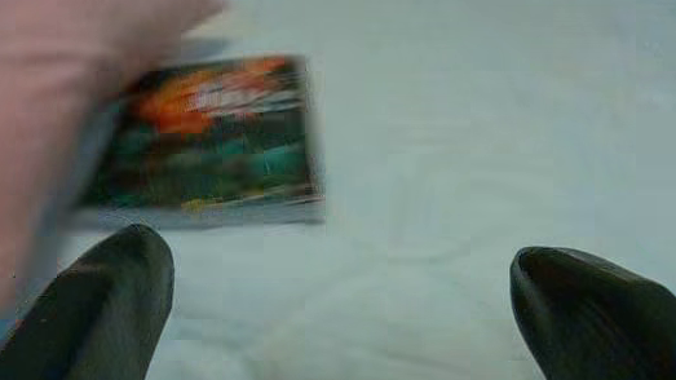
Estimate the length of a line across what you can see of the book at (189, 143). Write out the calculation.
True span ≈ 15.6 cm
Opposite edges: (103, 148), (312, 137)
Span in the image = √((312 - 103)² + (148 - 137)²) = 209 px
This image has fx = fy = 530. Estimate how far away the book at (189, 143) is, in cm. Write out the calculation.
Depth = focal length × true span / span in the image = 530 × 15.6 / 209 = 39.6 cm
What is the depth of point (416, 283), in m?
0.314
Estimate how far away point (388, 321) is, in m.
0.303
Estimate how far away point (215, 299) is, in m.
0.318
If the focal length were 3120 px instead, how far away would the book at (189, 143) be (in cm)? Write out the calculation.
Depth = focal length × true span / span in the image = 3120 × 15.6 / 209 = 232.9 cm
